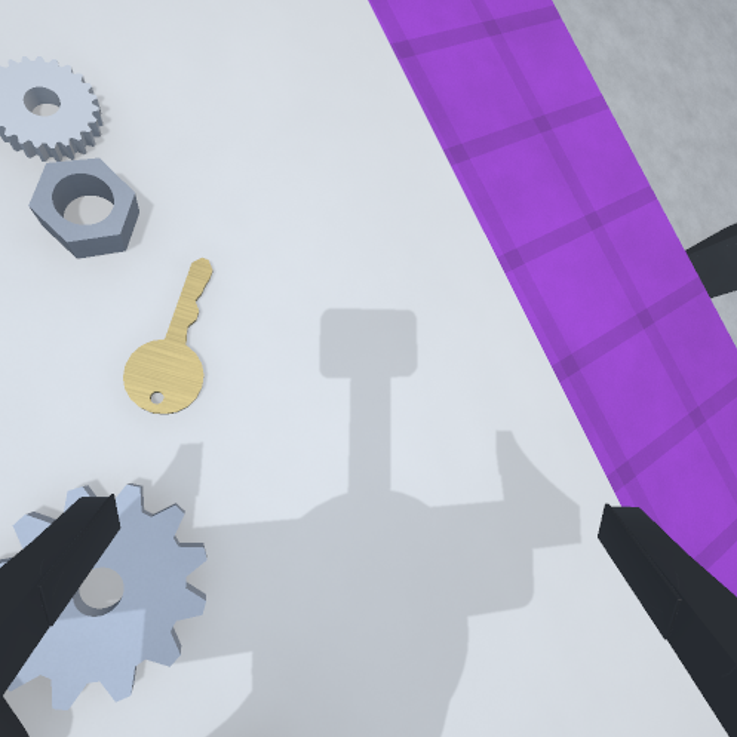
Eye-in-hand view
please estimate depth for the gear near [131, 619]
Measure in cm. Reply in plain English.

The camera is separated from the gear near [131, 619] by 13.7 centimetres.

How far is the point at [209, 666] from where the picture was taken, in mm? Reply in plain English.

Along the camera's viewing axis, the point at [209, 666] is 148 millimetres out.

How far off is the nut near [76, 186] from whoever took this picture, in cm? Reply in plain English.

Relative to the camera, the nut near [76, 186] sits at a depth of 15.2 centimetres.

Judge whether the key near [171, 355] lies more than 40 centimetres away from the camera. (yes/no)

no

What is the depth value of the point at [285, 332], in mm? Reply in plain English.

Relative to the camera, the point at [285, 332] sits at a depth of 174 millimetres.

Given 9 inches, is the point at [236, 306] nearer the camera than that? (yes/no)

yes

